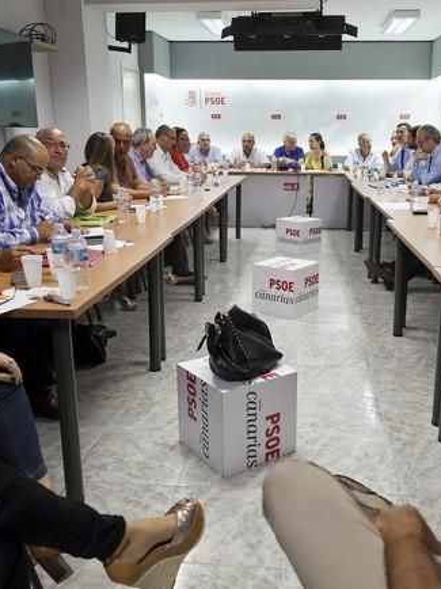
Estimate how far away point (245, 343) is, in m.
2.182
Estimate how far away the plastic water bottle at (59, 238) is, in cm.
238.9
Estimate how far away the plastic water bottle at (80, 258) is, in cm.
234.2
